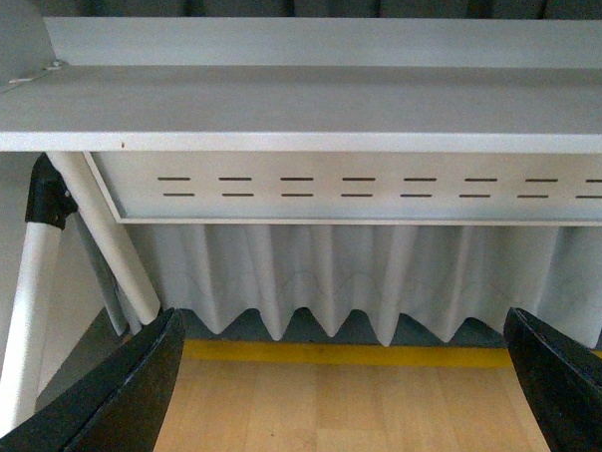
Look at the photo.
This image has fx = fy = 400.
measured depth of the point at (x=353, y=277) ... 73 cm
depth of the point at (x=280, y=74) ... 53 cm
the point at (x=341, y=288) depth beyond the point at (x=240, y=195) ... 19 cm
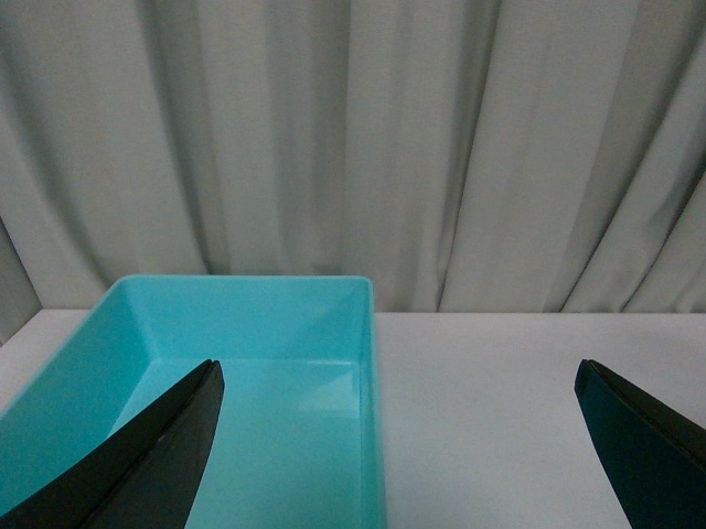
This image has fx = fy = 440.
measured depth of the point at (x=185, y=181) ... 44 cm
depth of the point at (x=129, y=83) ... 38 cm
the point at (x=376, y=287) depth beyond the point at (x=60, y=131) ... 10 cm
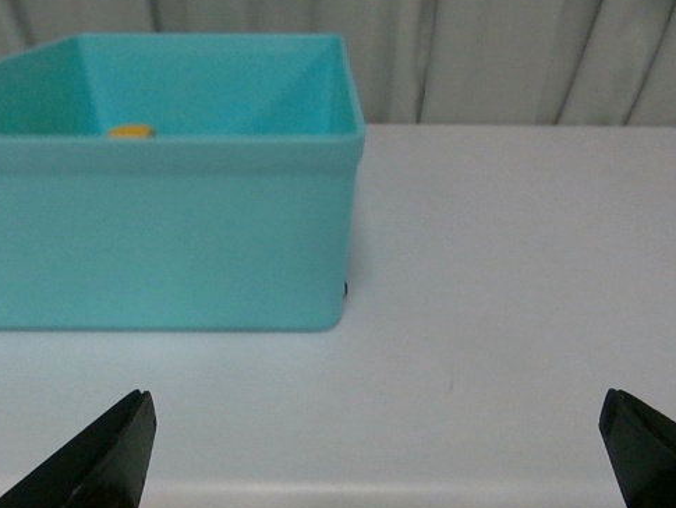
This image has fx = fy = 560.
measured depth of the point at (x=563, y=105) ... 65 cm
depth of the point at (x=410, y=370) ... 30 cm
